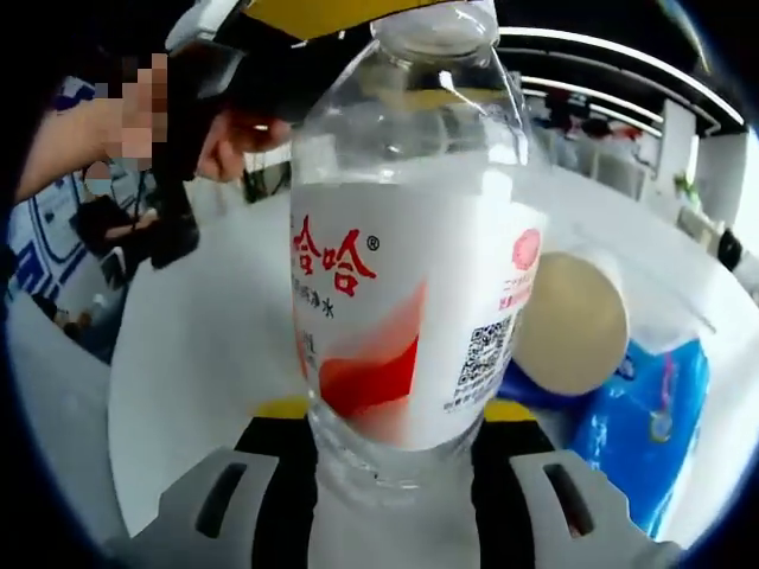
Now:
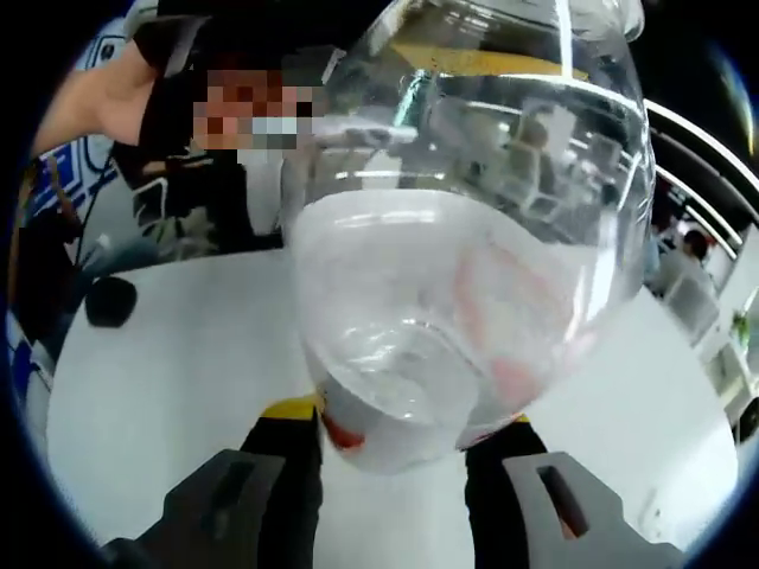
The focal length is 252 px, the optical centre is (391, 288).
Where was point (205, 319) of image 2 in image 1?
[263, 218]
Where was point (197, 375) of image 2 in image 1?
[274, 228]
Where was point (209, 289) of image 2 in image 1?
[255, 213]
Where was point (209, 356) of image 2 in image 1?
[276, 222]
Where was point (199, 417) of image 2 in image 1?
[285, 235]
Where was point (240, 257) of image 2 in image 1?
[264, 201]
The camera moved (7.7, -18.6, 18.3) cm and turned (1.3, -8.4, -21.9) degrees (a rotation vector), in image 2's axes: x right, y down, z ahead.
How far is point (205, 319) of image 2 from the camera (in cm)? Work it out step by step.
In image 1: (263, 218)
Lens distortion: too large to triangulate
Depth ≈ 18.3 cm
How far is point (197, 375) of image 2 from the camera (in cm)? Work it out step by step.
In image 1: (274, 228)
Lens distortion: too large to triangulate
Depth ≈ 14.3 cm
